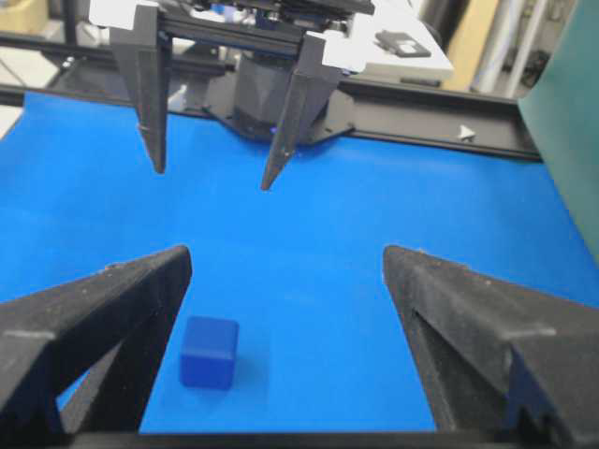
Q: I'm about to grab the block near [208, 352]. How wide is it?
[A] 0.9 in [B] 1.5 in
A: [B] 1.5 in
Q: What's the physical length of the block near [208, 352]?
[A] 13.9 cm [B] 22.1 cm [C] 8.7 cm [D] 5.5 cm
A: [D] 5.5 cm
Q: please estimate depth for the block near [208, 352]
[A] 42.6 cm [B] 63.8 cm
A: [A] 42.6 cm
